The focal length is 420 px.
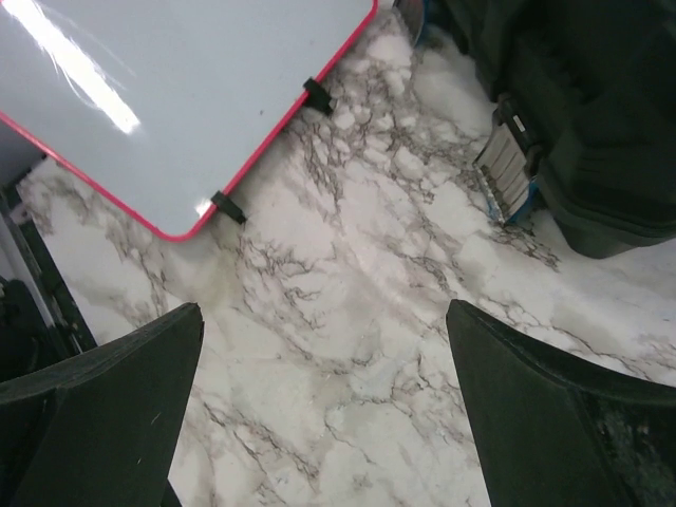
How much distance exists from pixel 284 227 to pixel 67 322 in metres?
0.281

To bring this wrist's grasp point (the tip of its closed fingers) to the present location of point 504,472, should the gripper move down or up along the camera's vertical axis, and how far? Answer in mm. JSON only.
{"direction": "down", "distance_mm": 33}

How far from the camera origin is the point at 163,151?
406 mm

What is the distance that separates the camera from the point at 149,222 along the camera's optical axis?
40.1cm

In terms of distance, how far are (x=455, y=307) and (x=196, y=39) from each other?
0.410 m

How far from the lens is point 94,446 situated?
83 mm

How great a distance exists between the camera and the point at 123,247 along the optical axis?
47.2 centimetres

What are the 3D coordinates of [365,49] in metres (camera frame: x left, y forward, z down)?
(-0.028, 0.465, -0.233)

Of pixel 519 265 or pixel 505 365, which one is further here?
pixel 519 265

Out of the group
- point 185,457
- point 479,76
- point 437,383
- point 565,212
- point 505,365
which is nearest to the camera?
point 505,365

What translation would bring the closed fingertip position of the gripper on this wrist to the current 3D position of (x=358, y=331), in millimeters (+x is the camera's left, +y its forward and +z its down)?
(-22, 220, 47)

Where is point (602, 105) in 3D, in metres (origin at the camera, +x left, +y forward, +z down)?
(-0.129, 0.202, -0.074)

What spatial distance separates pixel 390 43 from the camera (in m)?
0.458

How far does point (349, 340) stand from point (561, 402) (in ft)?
0.990

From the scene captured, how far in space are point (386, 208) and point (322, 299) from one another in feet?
0.346

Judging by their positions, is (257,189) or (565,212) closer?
(565,212)

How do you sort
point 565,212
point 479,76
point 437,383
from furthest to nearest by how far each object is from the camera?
point 437,383
point 479,76
point 565,212

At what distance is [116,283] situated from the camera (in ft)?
1.506

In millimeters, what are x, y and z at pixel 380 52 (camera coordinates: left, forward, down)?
(-44, 458, -226)

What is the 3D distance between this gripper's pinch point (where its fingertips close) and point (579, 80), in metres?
0.195

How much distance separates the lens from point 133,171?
0.401 m

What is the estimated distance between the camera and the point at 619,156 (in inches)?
8.04

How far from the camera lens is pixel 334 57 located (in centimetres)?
43.6

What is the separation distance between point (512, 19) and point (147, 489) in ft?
0.950

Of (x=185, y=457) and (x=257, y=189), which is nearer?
(x=185, y=457)

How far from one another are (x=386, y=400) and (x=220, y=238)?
236mm

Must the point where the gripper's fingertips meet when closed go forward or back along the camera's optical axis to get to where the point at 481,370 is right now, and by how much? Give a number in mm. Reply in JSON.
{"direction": "back", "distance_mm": 36}
